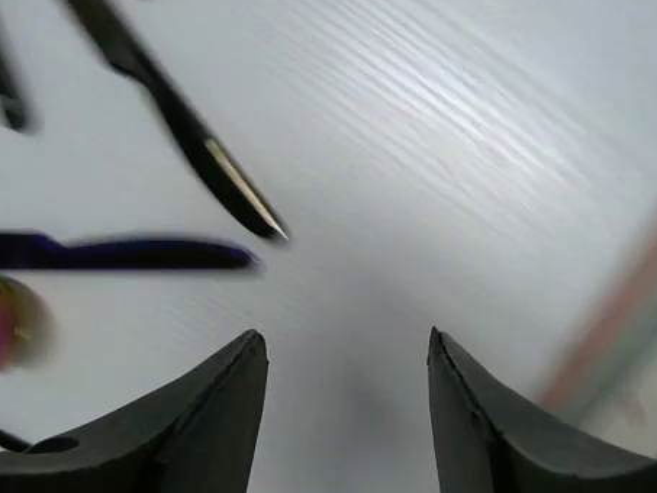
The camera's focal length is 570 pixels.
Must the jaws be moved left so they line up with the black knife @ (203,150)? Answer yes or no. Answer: yes
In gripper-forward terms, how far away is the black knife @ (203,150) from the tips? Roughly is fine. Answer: about 12 centimeters
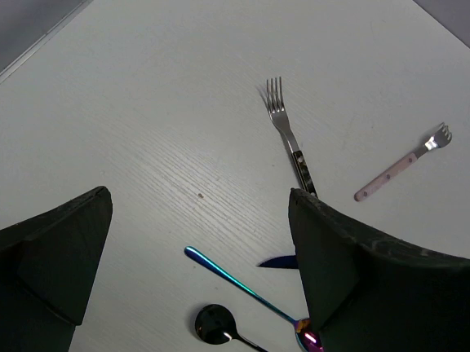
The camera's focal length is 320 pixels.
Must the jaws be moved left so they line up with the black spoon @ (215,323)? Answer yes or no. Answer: no
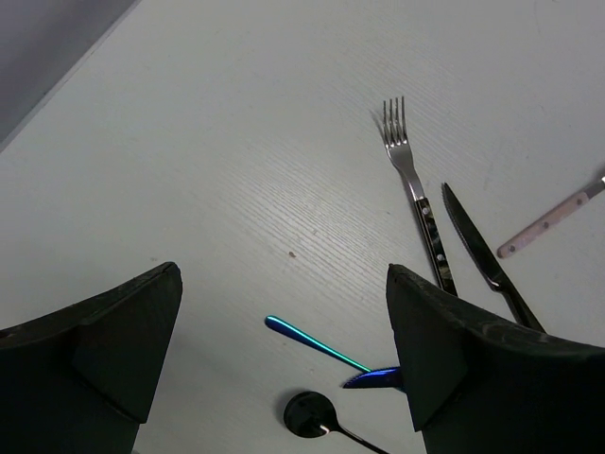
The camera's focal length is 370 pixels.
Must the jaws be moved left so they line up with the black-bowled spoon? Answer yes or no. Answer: no
